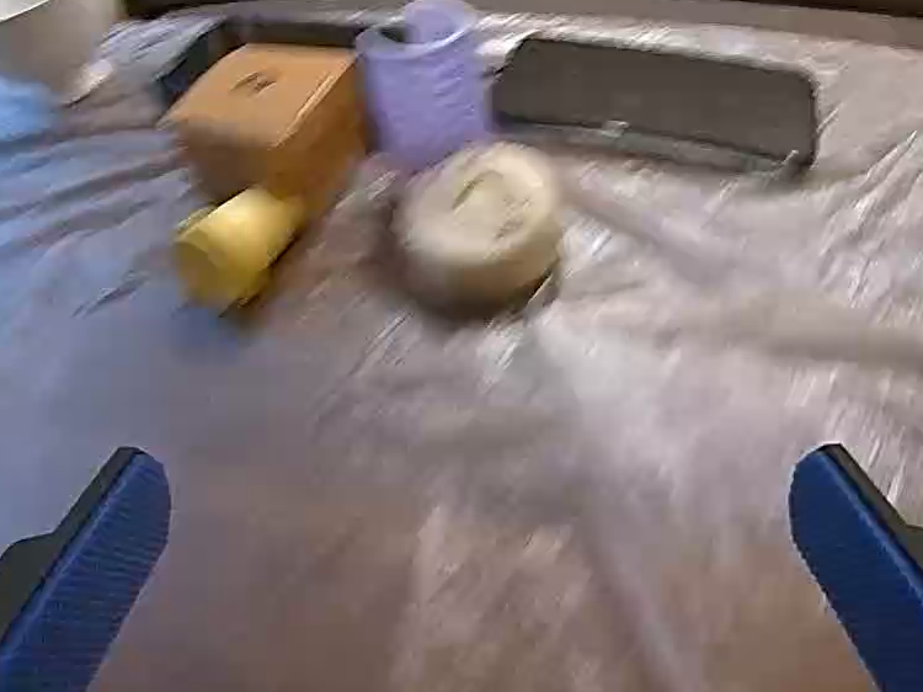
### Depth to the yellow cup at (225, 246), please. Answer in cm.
24.7 centimetres.

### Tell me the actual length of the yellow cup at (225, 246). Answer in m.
0.047 metres.

